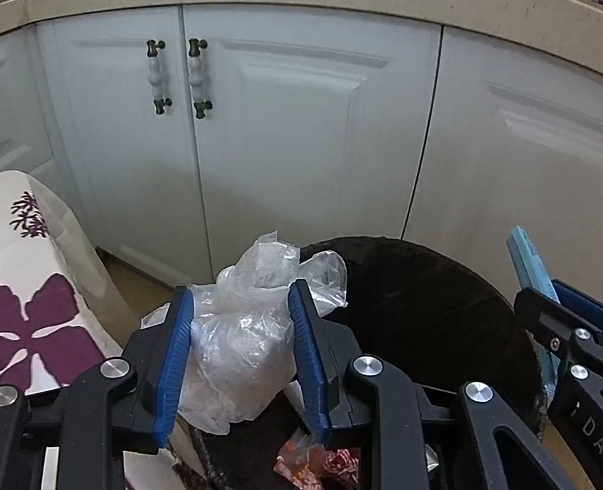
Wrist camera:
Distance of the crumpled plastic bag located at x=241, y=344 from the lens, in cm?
11.0 cm
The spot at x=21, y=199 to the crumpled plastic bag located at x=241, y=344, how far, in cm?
27.1 cm
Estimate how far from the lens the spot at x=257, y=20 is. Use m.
0.394 m
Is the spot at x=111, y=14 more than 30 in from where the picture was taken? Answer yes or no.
no
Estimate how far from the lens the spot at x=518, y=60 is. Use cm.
30.9 cm
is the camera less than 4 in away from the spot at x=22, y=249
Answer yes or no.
no
